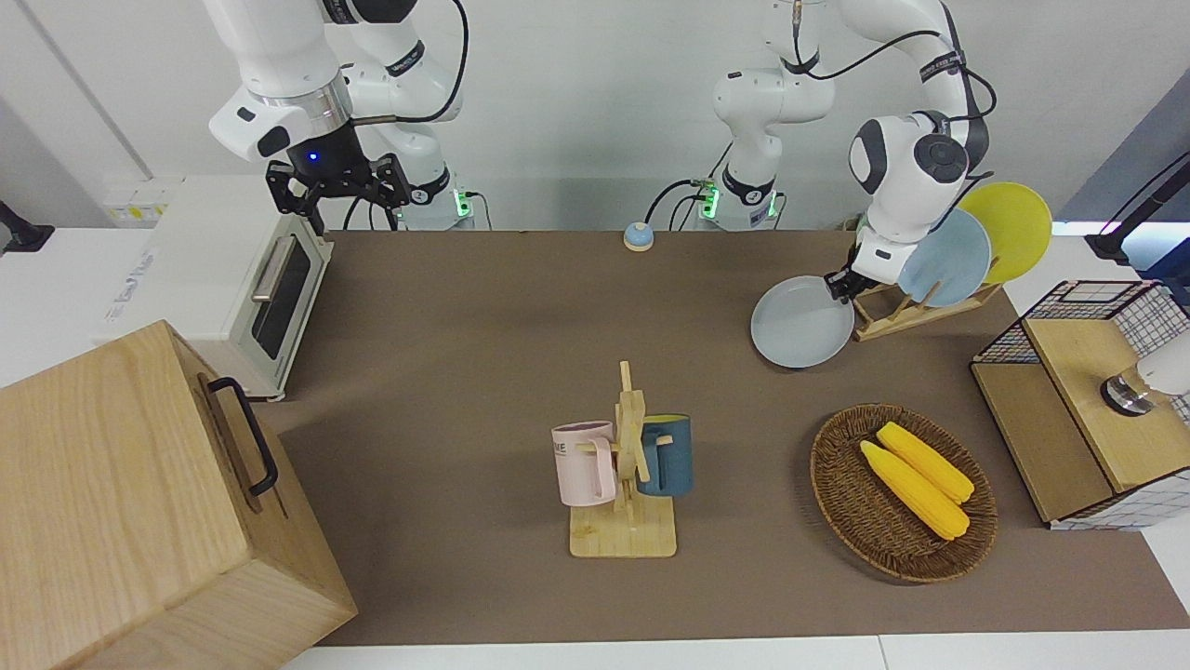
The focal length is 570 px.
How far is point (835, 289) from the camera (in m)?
0.966
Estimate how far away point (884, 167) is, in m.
0.788
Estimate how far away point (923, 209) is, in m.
0.762
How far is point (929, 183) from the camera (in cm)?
73.1
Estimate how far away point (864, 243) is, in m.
0.848
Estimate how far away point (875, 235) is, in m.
0.840
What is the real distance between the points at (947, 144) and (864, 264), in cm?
18.6
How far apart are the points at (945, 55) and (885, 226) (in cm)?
25.6
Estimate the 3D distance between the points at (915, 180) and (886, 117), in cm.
13.2
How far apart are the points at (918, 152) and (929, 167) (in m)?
0.026
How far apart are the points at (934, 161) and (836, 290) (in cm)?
28.5
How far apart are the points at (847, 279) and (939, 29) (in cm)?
37.5
